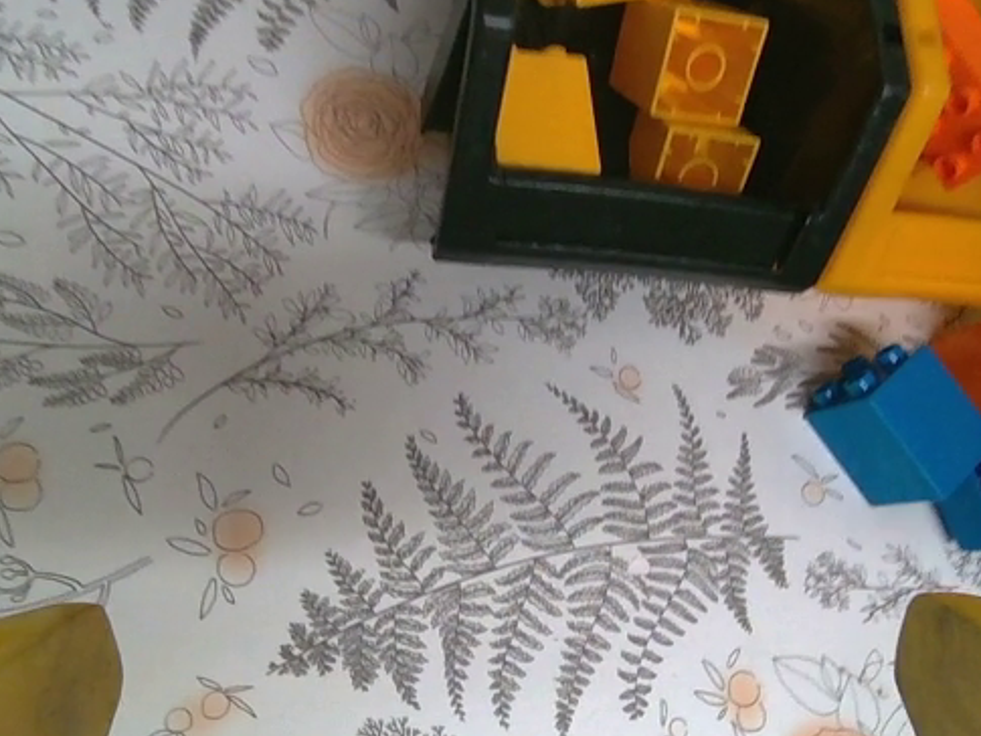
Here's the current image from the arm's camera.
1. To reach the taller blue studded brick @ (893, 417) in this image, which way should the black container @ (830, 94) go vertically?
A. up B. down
B
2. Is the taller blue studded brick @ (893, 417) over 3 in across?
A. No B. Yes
A
